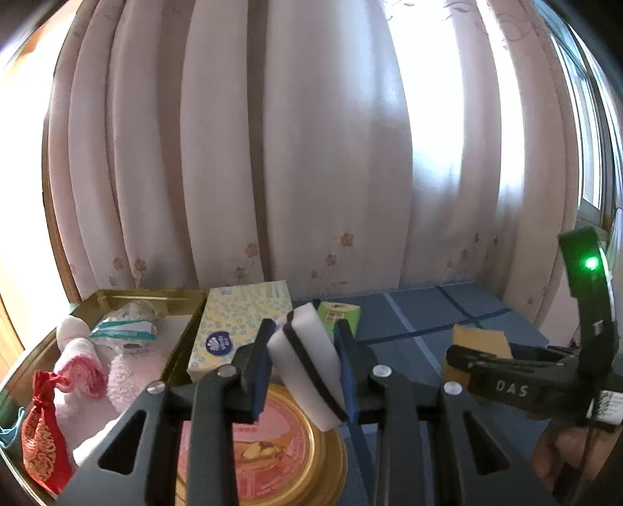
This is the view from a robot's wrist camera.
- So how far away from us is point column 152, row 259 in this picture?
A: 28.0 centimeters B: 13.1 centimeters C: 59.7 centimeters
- A
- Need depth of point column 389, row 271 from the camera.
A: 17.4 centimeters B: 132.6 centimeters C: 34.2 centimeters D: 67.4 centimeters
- C
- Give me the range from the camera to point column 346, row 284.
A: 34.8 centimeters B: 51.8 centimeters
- A
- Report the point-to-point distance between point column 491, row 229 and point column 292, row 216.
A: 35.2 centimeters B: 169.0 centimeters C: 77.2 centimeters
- A
